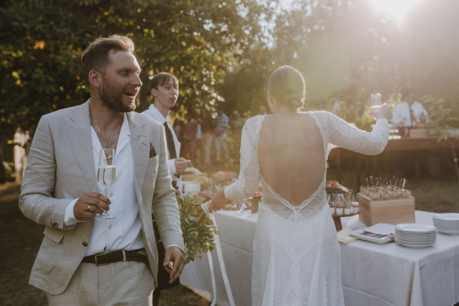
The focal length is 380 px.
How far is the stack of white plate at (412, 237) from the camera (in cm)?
248.6
